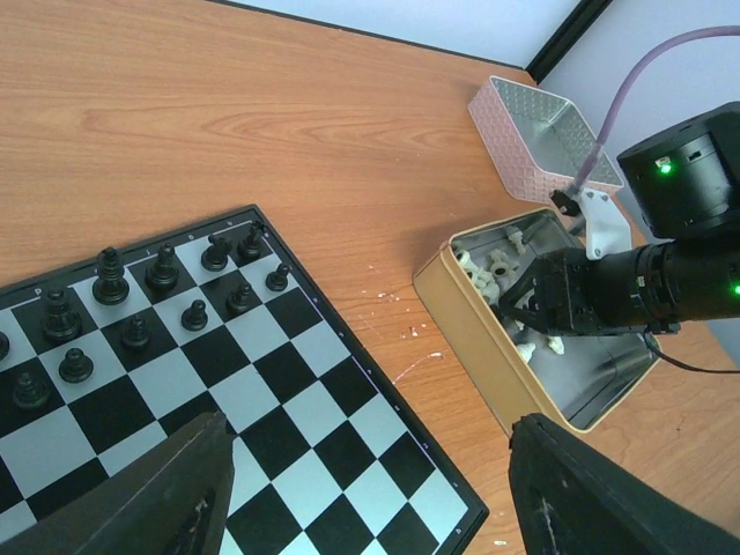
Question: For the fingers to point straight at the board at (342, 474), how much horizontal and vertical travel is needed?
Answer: 1.7 centimeters to the left, then 15.1 centimeters down

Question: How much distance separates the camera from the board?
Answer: 27.3 centimeters

